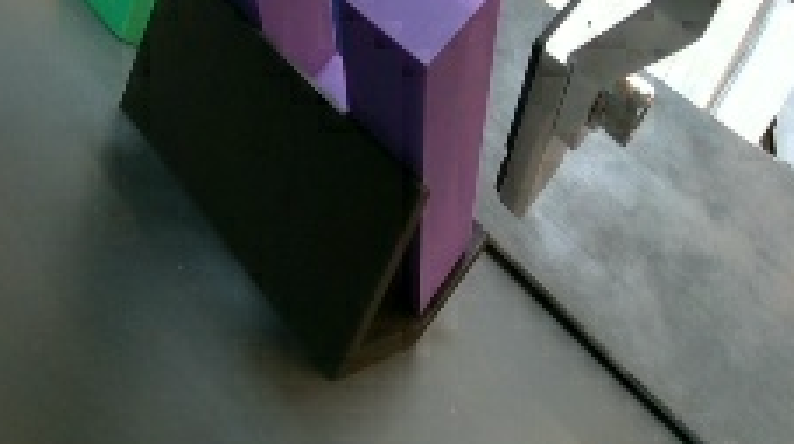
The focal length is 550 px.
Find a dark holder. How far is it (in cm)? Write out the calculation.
Position in the image: (306, 197)
Edge pixels: (222, 230), (333, 109)
Size in pixels = sqrt((333 - 222)**2 + (230 - 109)**2) = 164 px
Physical size ~ 5.0 cm
Distance = focal length * physical size / size in pixels = 550 * 5.0 / 164 = 16.8 cm
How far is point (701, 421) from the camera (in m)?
0.309
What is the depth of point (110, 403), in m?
0.105
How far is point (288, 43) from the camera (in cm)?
19.4
